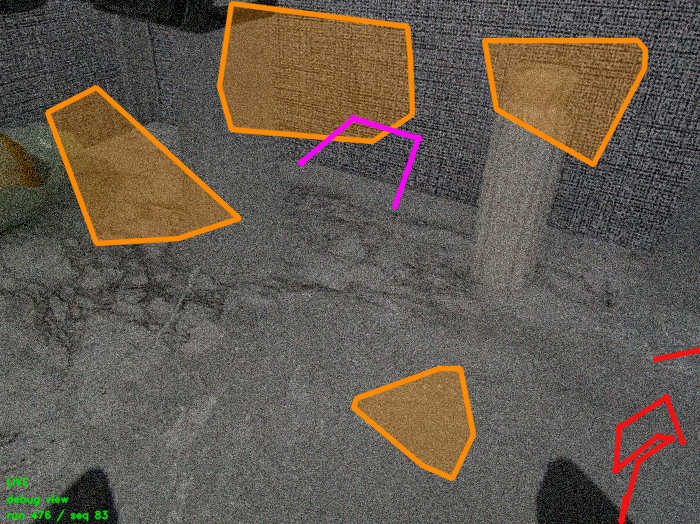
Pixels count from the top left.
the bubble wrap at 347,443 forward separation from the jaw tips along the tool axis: 0.173 m.
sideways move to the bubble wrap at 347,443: Right 0.024 m.
